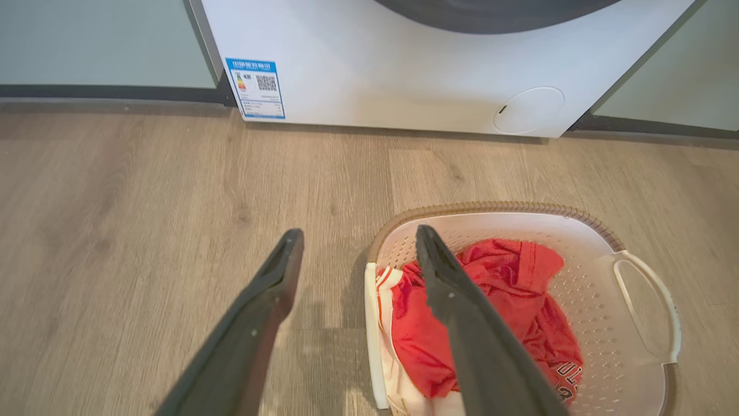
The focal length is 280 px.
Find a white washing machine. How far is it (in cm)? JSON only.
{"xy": [405, 75], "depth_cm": 41.0}
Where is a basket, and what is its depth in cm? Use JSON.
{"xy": [496, 205], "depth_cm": 32.1}
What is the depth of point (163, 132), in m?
0.50
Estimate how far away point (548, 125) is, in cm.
52.2
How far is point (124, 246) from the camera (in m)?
0.40
